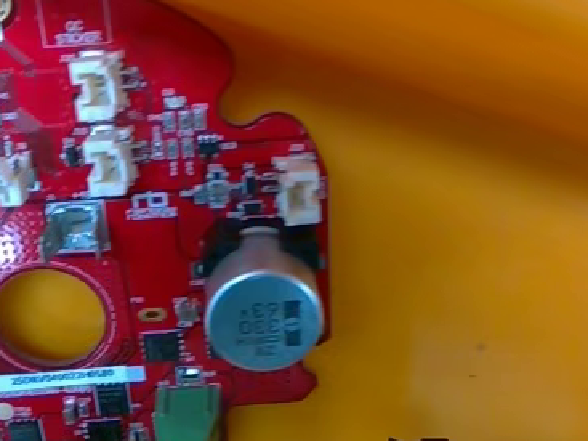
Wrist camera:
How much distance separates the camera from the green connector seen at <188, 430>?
The camera is 100mm from the green connector seen at <188, 430>.
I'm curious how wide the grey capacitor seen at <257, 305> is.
I'd estimate 17mm.
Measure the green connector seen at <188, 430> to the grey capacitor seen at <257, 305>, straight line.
Looks like 30mm.
